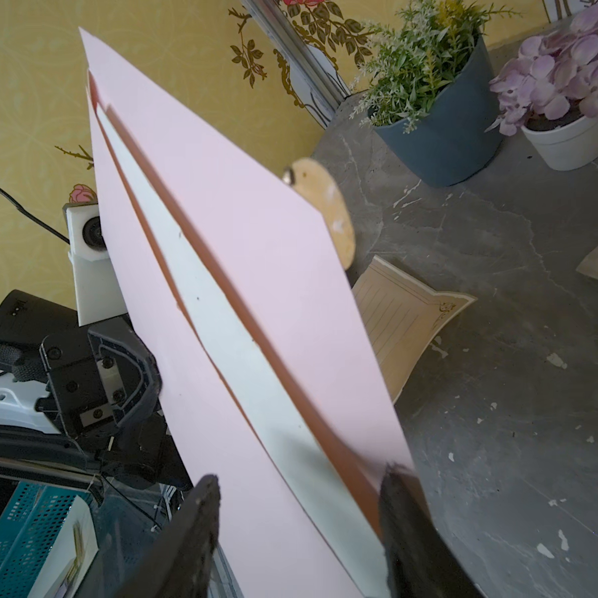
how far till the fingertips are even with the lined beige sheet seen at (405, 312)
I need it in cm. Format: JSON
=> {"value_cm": 28.6}
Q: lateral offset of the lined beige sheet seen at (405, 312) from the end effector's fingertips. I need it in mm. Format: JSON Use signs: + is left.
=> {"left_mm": -131}
